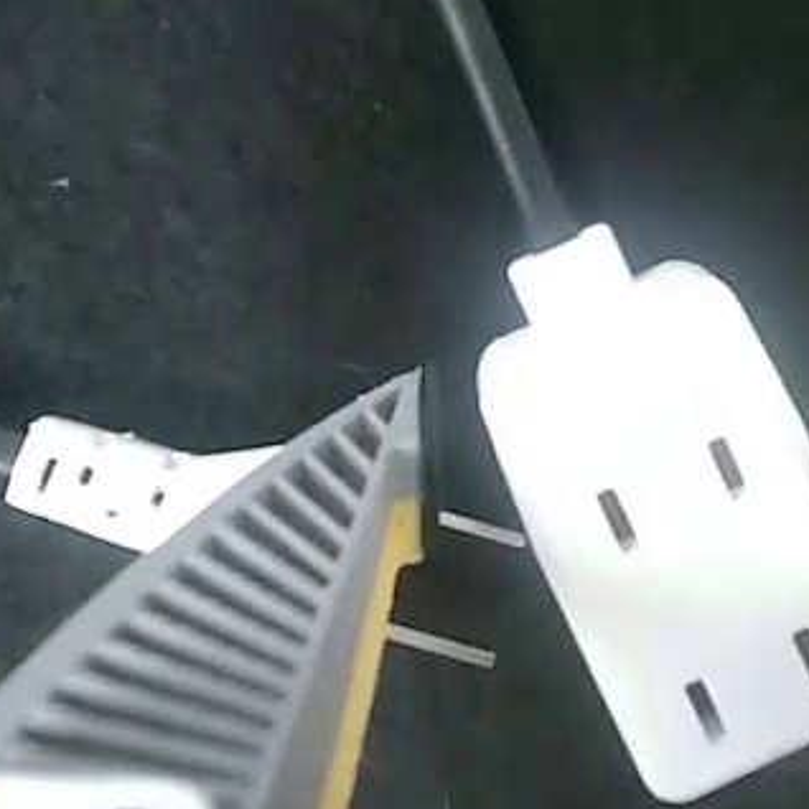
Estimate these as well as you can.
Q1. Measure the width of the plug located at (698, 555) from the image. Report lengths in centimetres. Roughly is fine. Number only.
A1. 3

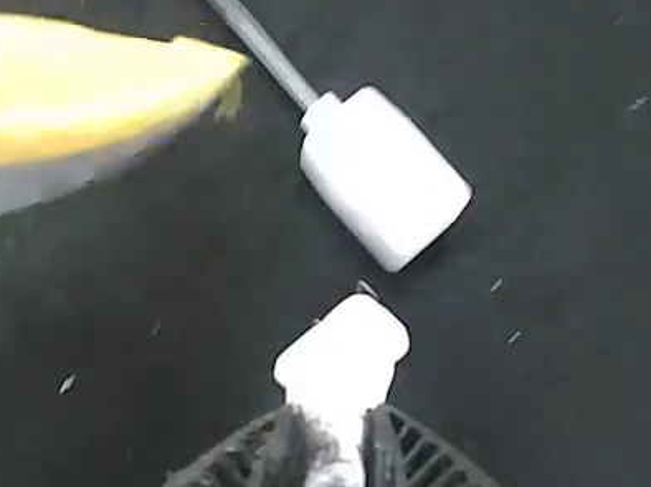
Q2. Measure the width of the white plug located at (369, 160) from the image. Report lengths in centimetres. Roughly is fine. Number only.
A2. 4

